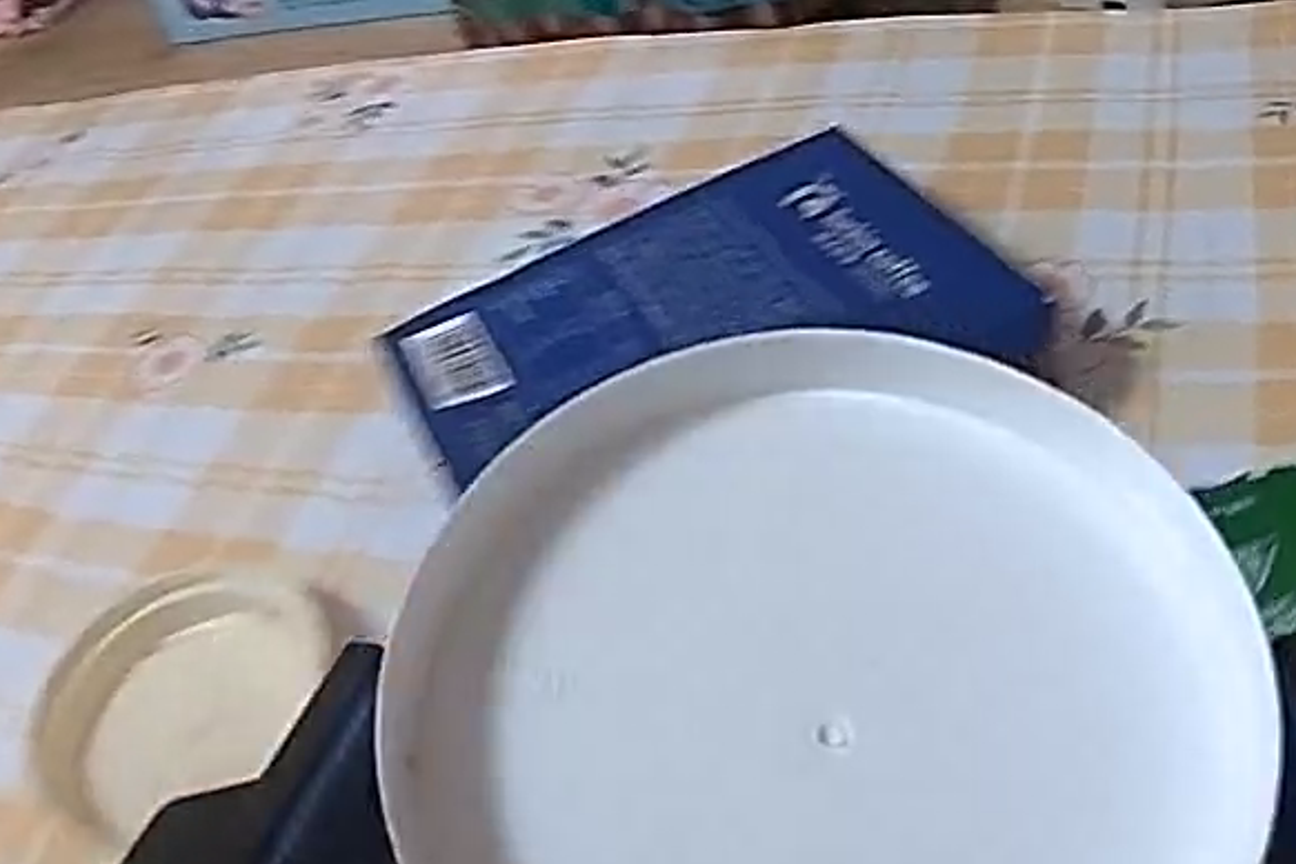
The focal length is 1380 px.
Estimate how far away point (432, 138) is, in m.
0.556
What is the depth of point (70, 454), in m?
0.431
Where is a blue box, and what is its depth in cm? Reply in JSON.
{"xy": [810, 232], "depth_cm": 37.5}
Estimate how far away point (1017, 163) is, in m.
0.459
